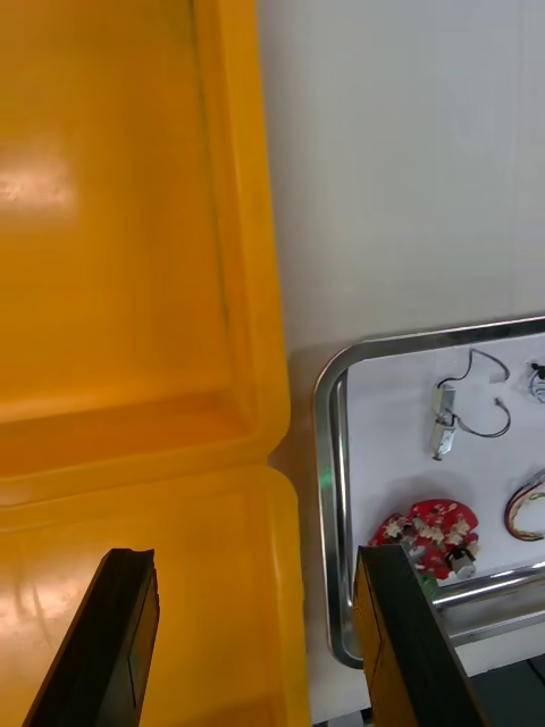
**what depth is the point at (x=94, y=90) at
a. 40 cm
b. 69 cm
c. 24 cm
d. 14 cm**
c. 24 cm

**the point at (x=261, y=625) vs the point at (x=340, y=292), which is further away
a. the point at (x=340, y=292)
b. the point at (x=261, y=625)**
b. the point at (x=261, y=625)

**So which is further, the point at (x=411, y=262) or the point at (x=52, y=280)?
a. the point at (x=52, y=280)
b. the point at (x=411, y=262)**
b. the point at (x=411, y=262)

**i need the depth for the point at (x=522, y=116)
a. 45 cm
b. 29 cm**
b. 29 cm

